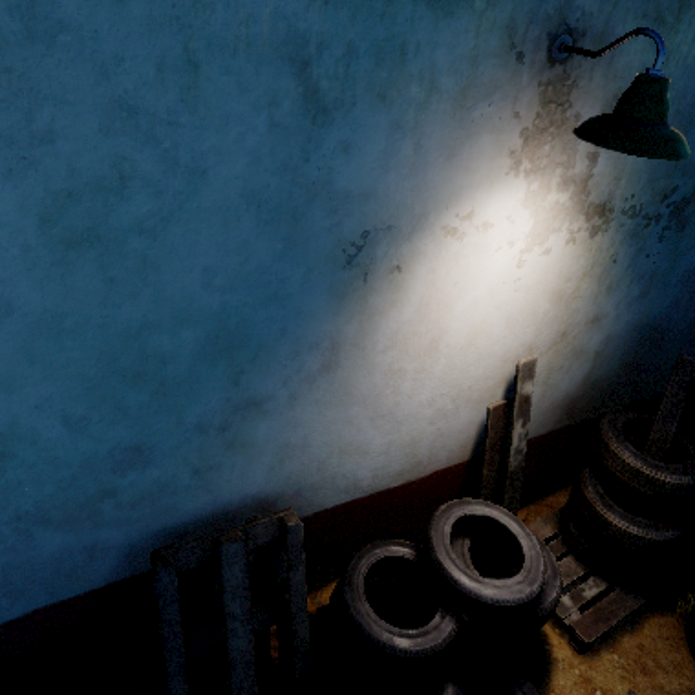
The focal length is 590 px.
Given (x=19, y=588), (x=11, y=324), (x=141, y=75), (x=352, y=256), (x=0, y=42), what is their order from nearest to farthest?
(x=0, y=42) < (x=141, y=75) < (x=11, y=324) < (x=352, y=256) < (x=19, y=588)

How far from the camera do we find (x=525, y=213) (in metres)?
3.17

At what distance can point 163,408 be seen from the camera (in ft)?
8.99

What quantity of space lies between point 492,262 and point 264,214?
1.46 meters

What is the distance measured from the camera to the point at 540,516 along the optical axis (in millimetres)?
5161

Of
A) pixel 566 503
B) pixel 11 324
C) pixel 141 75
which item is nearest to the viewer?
pixel 141 75

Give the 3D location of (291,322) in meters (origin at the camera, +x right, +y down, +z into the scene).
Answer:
(-0.27, -0.13, 2.81)

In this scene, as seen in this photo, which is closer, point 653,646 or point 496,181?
point 496,181

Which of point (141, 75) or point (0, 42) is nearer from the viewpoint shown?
point (0, 42)

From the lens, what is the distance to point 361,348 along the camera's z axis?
3157 millimetres

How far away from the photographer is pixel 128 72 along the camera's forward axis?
5.93ft

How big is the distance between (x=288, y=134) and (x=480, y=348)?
1.97 m

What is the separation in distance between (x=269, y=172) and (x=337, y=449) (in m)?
1.82

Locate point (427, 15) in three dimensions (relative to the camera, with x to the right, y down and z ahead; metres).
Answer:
(0.33, -1.34, 2.21)

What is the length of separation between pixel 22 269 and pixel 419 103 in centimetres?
173

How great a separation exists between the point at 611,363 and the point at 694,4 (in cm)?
252

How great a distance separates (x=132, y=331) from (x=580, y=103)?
244cm

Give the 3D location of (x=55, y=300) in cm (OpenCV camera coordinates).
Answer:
(-111, -18, 217)

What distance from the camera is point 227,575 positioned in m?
3.26

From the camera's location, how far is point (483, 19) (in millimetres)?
2341

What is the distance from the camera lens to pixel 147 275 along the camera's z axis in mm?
2291

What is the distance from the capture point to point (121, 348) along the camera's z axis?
7.99 ft

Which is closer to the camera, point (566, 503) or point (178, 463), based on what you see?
point (178, 463)
